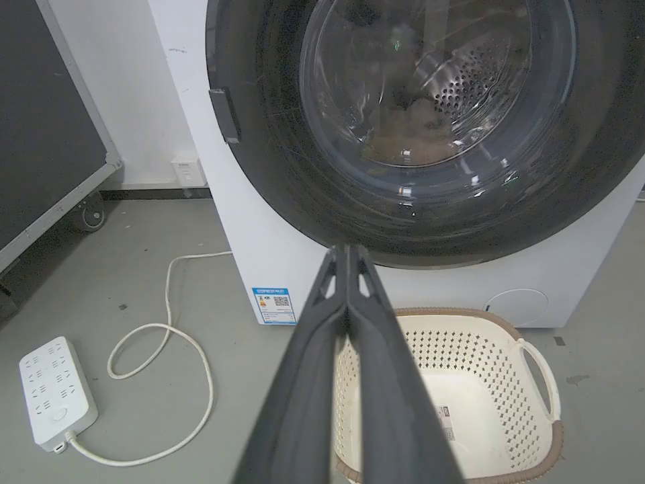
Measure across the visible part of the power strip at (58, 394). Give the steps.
Actual size: about 11.1 cm
Endpoints: (26, 406), (86, 384)
Size in pixels = sqrt((86 - 26)^2 + (406 - 384)^2) = 64 px
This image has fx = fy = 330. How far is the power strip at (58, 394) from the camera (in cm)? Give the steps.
Distance = focal length * actual size / size in pixels = 330 * 11.1 / 64 = 57.2 cm
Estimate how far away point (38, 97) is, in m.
0.806
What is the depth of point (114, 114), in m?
1.005
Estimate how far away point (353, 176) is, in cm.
46.9
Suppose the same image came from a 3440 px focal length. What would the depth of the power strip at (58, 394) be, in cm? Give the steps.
Distance = focal length * actual size / size in pixels = 3440 * 11.1 / 64 = 596.6 cm
